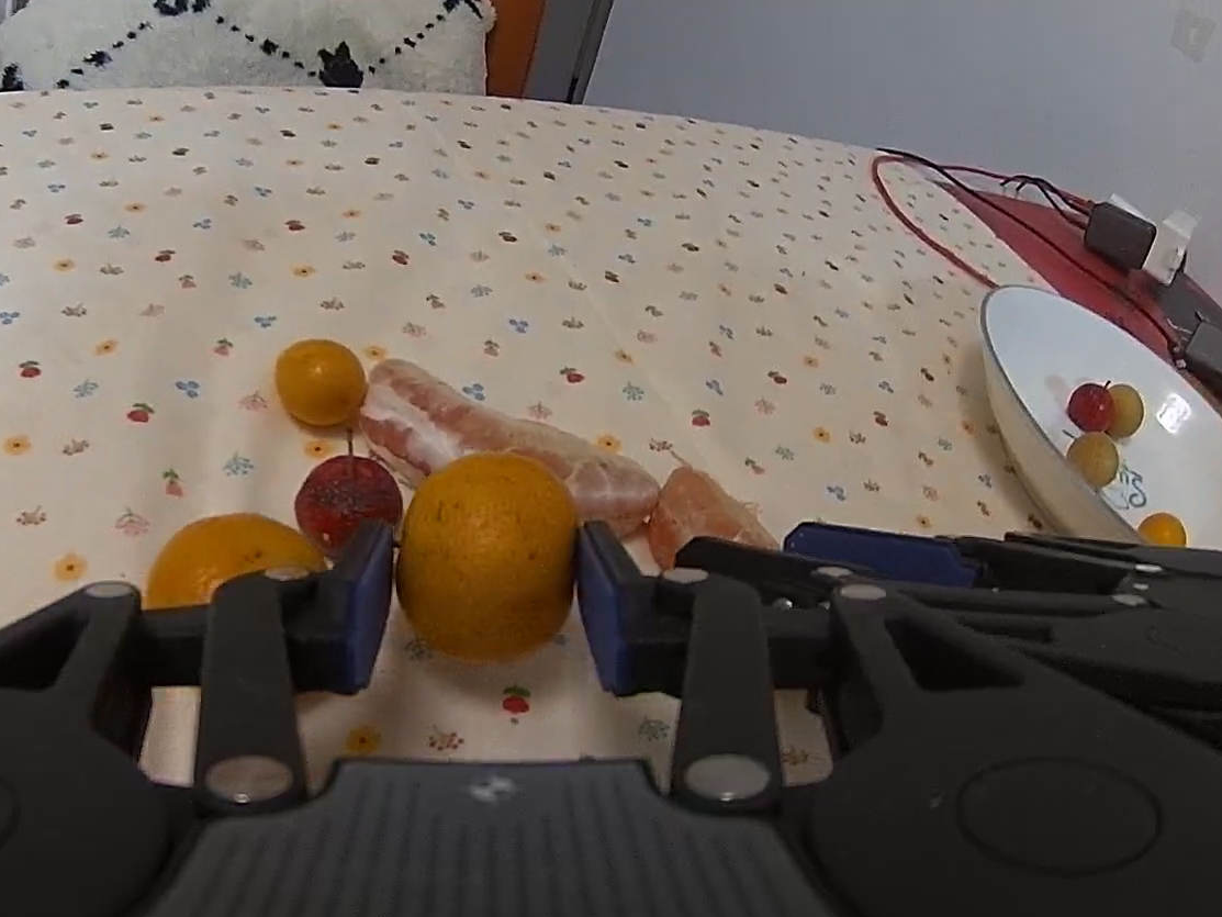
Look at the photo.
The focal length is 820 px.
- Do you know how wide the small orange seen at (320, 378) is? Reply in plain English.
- For the small orange seen at (320, 378), the width is 2.5 cm.
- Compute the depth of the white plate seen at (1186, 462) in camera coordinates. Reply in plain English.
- Looking through the camera, the white plate seen at (1186, 462) is about 30.6 cm away.
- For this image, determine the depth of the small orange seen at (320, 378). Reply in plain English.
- The camera is separated from the small orange seen at (320, 378) by 21.9 cm.
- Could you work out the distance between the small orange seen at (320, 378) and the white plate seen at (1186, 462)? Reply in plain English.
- The straight-line distance between the small orange seen at (320, 378) and the white plate seen at (1186, 462) is 42.0 cm.
